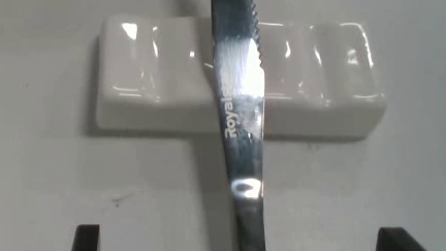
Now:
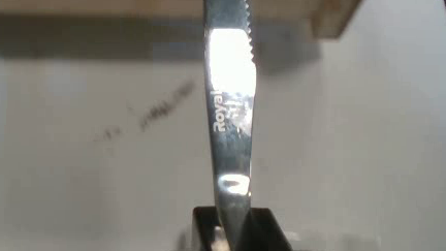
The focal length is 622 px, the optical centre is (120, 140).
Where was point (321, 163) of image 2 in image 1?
out of view
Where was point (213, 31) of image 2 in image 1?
moved
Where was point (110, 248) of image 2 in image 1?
[0, 58]
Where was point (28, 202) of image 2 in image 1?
out of view
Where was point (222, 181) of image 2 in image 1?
moved
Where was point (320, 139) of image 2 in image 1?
out of view
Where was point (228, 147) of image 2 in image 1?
moved
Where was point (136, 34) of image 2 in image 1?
out of view
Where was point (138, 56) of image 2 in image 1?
out of view
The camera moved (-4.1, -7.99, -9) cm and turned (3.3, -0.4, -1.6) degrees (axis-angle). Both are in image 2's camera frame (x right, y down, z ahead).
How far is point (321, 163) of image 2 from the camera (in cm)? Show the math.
Match in image 1: out of view, so can't triangulate
Depth ≈ 37.3 cm
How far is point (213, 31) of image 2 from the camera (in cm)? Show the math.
Match in image 1: it moved, so can't triangulate
Depth ≈ 18.6 cm
